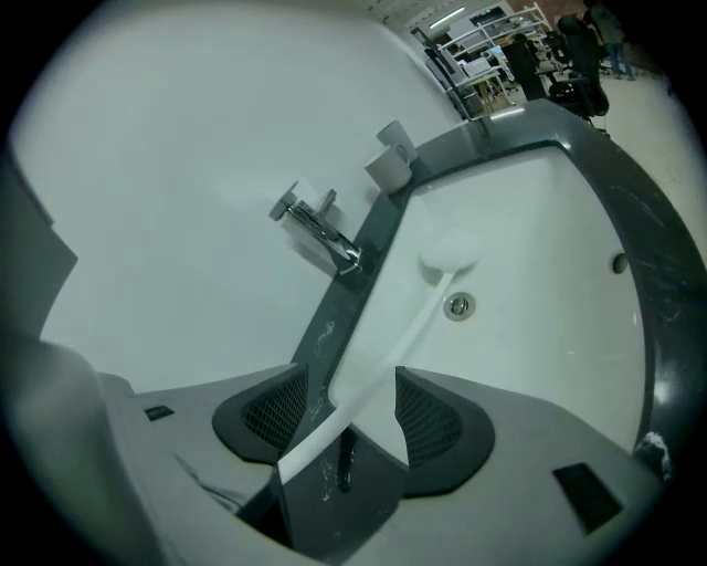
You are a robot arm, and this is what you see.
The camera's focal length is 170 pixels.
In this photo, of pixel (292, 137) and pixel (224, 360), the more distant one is pixel (292, 137).
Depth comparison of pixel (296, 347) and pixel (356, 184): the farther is pixel (356, 184).
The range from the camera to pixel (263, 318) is 0.31 meters.
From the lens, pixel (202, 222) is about 0.24 meters away.
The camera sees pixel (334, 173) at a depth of 0.43 meters.
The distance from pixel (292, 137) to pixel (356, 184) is 0.23 meters.
